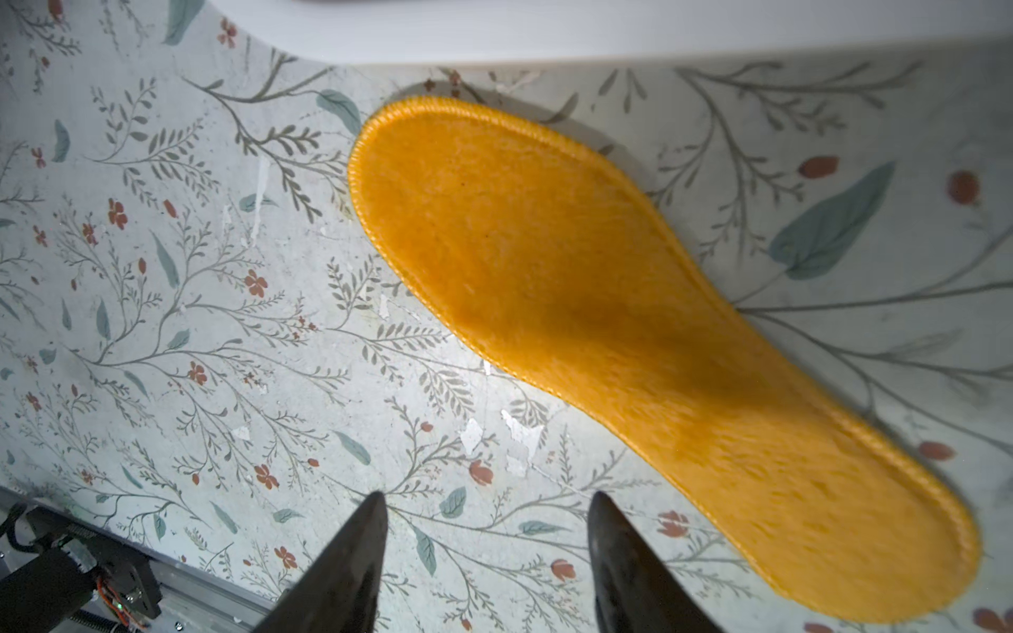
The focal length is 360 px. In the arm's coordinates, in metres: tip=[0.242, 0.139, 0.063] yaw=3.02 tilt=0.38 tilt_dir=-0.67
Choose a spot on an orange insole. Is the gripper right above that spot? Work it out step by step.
Orange insole: at (518, 233)
Going straight down, the gripper lands at: (538, 404)
Offset right in the image ≈ -0.008 m
Offset up in the image ≈ 0.066 m
Image right, in the arm's axes = (cos(yaw), sin(yaw)) = (cos(3.02), sin(3.02)) = (-0.993, 0.121)
Image up, in the arm's axes = (-sin(yaw), cos(yaw)) = (-0.121, -0.993)
Move = offset right × image right + offset up × image up = -0.008 × (-0.993, 0.121) + 0.066 × (-0.121, -0.993) = (0.000, -0.067) m
Goal = tip + move = (0.242, 0.139) + (0.000, -0.067) = (0.242, 0.072) m
Length of the move = √(0.000² + (-0.067)²) = 0.067 m
Lined up (within 0.02 m)? 0.067 ≥ 0.02, so no
